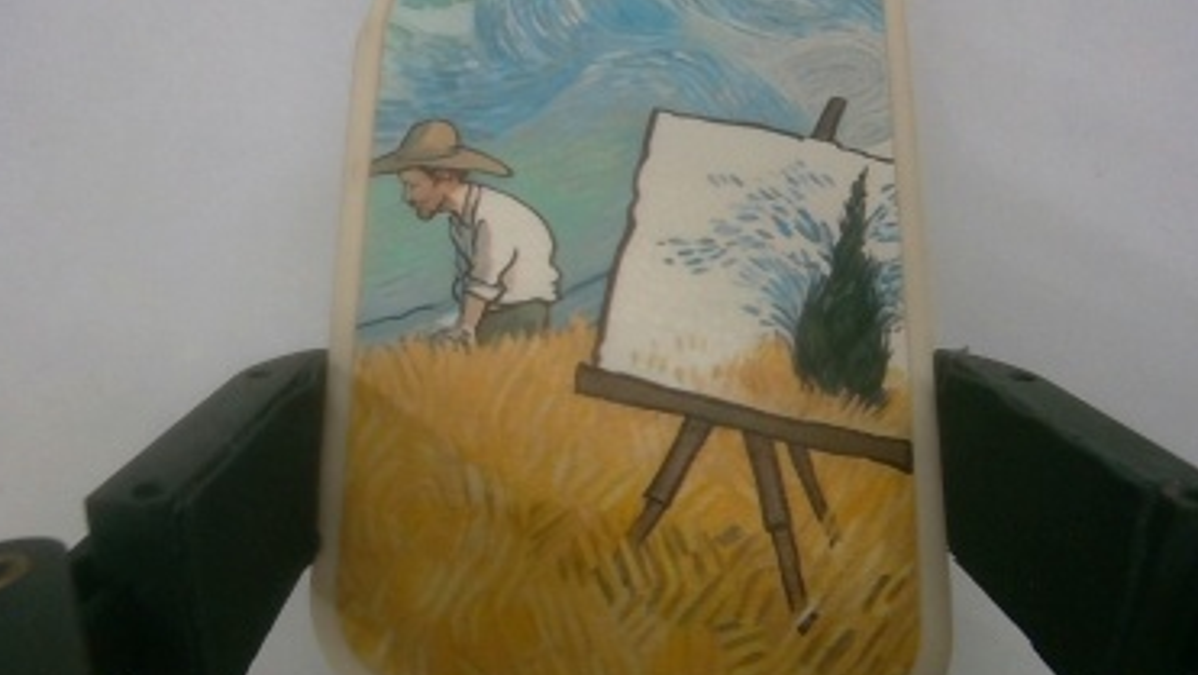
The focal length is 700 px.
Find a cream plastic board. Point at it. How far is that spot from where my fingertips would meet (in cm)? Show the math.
Where the fingertips would meet: at (619, 373), depth ≈ 11.2 cm
Cream plastic board: at (634, 531), depth ≈ 7.6 cm
Ahead = object depth − fingertip depth = 7.6 − 11.2 = -3.6 cm
Right of the fingertips ≈ -0.1 cm
Down from the fingertips ≈ 1.5 cm
Straight-line distance = √(ahead² + right² + down²) = √((-3.6)² + (-0.1)² + 1.5²) = 3.9 cm
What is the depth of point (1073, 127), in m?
0.15
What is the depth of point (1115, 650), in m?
0.06
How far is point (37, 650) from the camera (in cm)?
4.3
